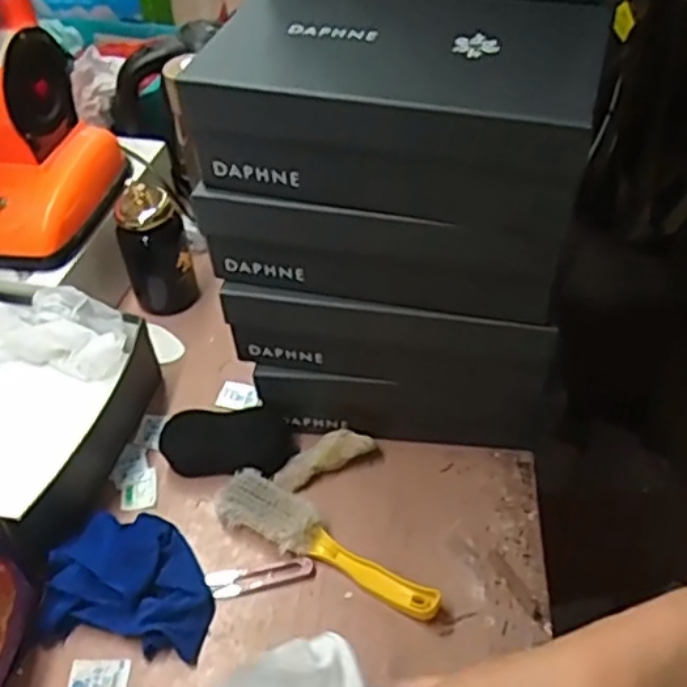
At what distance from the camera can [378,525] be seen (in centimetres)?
73.0

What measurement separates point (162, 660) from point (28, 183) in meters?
0.506

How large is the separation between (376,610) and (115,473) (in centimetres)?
30.4

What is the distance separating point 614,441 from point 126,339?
1.003m

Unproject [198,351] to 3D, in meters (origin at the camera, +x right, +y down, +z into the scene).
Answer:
(-0.169, 0.009, 0.907)

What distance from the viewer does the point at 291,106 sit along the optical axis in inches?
21.74

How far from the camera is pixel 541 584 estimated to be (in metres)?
0.693

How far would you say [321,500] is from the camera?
2.442ft

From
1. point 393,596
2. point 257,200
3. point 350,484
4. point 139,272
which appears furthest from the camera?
point 139,272

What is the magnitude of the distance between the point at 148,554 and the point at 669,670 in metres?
0.466

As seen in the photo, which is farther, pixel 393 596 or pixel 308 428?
pixel 308 428

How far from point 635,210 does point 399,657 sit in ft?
2.275

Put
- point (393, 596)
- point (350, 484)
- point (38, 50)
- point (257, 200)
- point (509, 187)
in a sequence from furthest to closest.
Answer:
point (38, 50)
point (350, 484)
point (393, 596)
point (257, 200)
point (509, 187)

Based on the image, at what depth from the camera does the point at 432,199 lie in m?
0.574

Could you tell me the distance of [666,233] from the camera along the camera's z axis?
1075 mm

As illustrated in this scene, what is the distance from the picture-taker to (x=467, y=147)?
0.534 meters

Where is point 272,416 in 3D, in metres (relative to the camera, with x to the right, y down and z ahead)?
(-0.072, 0.075, 0.797)

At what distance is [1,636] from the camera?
0.638m

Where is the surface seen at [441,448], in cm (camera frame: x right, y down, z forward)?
(10.1, 10.8, 79.9)

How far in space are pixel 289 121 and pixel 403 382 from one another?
0.284 m

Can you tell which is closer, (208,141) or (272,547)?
(208,141)

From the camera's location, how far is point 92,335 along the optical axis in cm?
81.1

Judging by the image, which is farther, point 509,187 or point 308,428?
point 308,428
